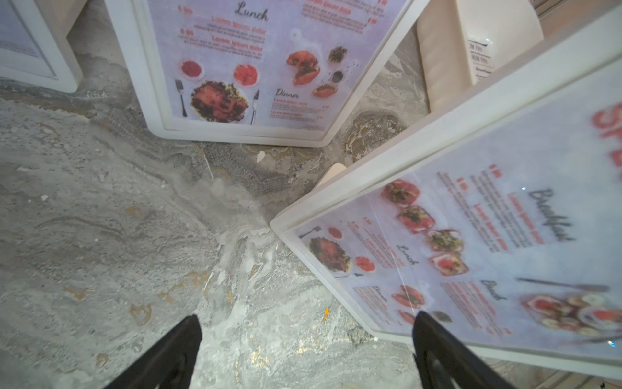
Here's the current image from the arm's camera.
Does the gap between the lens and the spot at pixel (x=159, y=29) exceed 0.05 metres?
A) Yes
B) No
A)
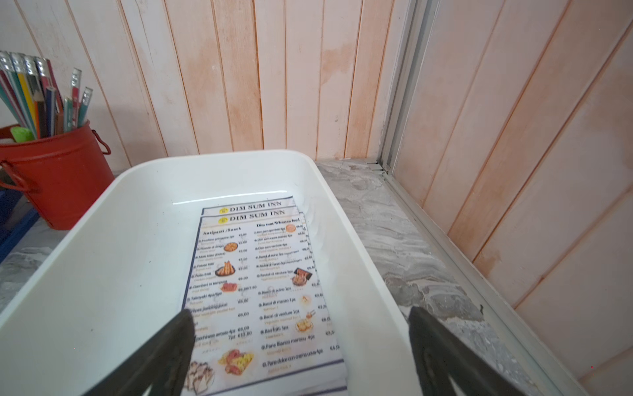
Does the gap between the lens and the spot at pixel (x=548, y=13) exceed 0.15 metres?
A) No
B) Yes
B)
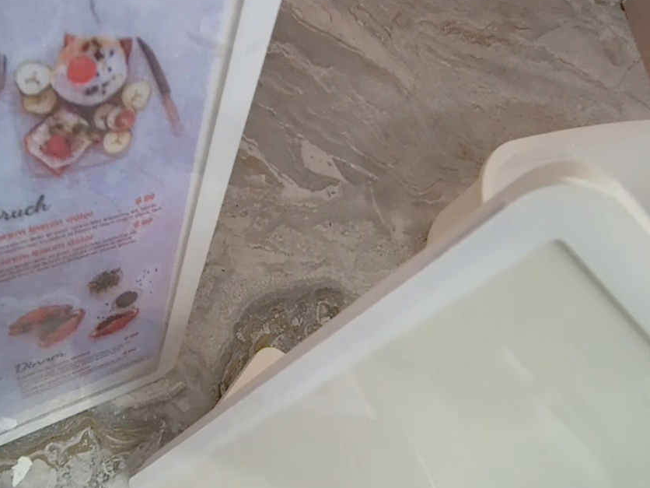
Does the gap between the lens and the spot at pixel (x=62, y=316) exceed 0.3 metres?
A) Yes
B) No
B)
